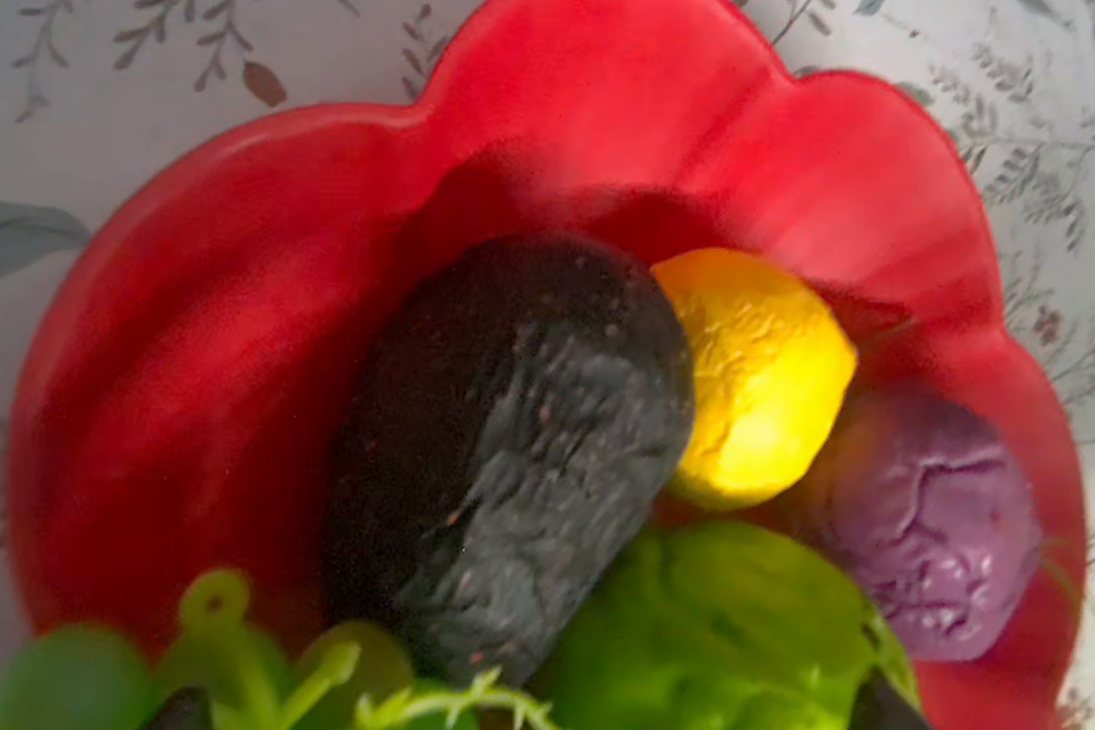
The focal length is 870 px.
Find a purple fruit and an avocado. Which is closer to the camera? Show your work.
Purple fruit: pixel (907, 503), depth ≈ 18.5 cm
Avocado: pixel (512, 439), depth ≈ 14.0 cm
Comparison: 14.0 < 18.5
Answer: avocado
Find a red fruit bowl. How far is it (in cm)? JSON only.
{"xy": [615, 116], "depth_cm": 18.1}
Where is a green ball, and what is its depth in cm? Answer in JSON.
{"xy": [74, 697], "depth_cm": 9.9}
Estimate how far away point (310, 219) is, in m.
0.143
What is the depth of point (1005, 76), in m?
0.308
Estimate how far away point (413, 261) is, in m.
0.168
